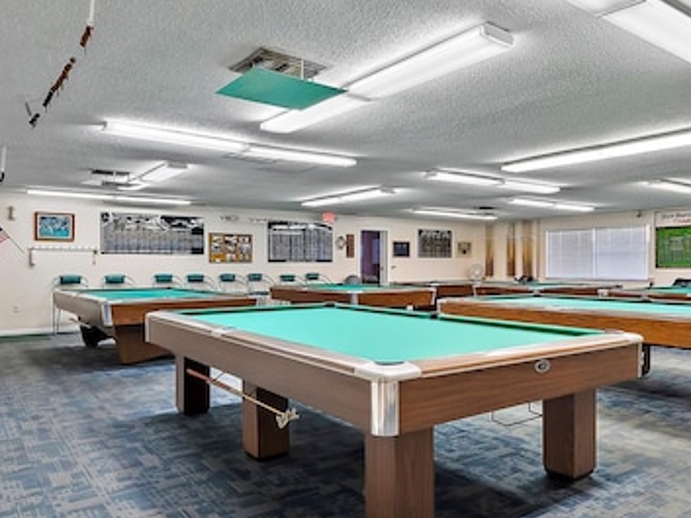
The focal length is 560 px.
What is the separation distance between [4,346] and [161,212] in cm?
377

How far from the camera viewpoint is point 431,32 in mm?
2834

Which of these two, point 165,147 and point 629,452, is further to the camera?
point 165,147

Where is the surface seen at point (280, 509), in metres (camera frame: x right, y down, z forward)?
(-0.30, 1.19, 2.66)

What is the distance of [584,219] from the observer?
1238 centimetres

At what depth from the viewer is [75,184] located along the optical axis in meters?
8.61

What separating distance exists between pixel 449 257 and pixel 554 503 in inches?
485

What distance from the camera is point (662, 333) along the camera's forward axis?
4062mm

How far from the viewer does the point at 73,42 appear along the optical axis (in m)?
3.18

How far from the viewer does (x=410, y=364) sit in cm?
203

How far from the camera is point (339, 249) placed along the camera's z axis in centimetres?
1318

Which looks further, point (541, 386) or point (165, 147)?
point (165, 147)

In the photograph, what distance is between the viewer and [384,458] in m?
2.29

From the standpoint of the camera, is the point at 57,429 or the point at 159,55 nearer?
the point at 159,55

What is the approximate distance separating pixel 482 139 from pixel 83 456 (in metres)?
4.09

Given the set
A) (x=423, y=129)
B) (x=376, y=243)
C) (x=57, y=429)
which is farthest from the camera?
(x=376, y=243)

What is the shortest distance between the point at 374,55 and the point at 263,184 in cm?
535

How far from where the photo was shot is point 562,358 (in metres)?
2.41

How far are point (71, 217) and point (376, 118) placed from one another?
7.71 meters

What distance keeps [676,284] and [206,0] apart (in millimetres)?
9671

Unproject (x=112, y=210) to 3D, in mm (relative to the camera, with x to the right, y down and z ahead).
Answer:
(-4180, -879, 10674)

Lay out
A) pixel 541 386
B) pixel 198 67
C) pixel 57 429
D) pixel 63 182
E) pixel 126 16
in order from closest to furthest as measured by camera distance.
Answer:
pixel 541 386, pixel 126 16, pixel 198 67, pixel 57 429, pixel 63 182

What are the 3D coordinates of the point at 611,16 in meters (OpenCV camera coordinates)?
(1.15, -1.05, 2.32)
